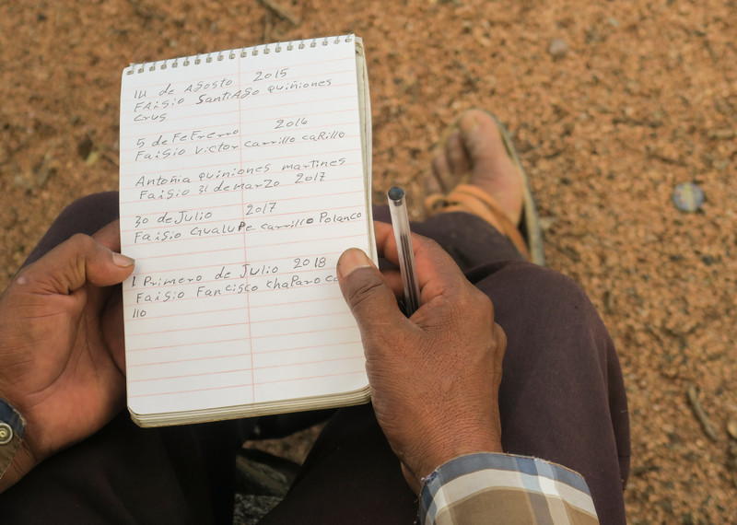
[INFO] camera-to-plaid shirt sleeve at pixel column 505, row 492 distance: 0.431 m
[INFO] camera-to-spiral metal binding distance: 0.497 m
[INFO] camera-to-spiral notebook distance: 0.479 m
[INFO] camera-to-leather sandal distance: 0.781 m
